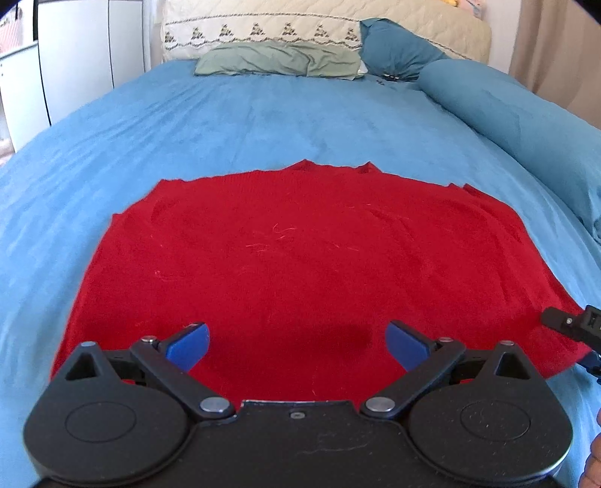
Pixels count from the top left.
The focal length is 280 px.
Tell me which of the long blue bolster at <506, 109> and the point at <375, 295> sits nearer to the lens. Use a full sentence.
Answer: Checking the long blue bolster at <506, 109> against the point at <375, 295>, the one with less depth is the point at <375, 295>.
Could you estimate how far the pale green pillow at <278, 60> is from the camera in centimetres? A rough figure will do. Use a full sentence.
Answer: The camera sees the pale green pillow at <278, 60> at a depth of 81 centimeters.
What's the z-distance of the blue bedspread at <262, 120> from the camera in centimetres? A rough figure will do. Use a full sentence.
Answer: From the lens, the blue bedspread at <262, 120> is about 44 centimeters away.
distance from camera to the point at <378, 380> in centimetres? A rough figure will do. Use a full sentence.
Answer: In this image, the depth of the point at <378, 380> is roughly 14 centimeters.
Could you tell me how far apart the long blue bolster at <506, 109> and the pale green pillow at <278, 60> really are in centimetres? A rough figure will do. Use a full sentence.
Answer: Taking depth into account, the long blue bolster at <506, 109> and the pale green pillow at <278, 60> are 76 centimeters apart.
